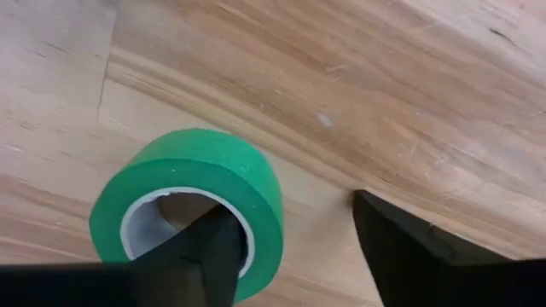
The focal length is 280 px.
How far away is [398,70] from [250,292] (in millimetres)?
95

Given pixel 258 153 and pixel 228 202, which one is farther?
pixel 258 153

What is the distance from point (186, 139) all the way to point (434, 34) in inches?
3.54

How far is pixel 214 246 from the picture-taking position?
0.212ft

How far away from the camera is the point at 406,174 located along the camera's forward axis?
0.374 feet

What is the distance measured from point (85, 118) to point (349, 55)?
95mm

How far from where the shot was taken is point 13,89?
0.092 m

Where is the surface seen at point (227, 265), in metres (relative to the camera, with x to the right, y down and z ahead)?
(-0.014, 0.031, 0.076)

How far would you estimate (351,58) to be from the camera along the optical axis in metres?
0.093

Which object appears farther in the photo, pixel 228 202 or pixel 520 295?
pixel 228 202

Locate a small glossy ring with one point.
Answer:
[188, 200]

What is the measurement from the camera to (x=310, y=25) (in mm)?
88

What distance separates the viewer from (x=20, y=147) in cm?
10.0

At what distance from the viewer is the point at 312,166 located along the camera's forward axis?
4.34 inches

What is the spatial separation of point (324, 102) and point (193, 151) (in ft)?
0.160

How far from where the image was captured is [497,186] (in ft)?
0.390

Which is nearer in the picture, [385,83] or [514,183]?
[385,83]

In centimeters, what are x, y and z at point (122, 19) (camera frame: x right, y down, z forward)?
(-4.8, -4.2, 8.5)
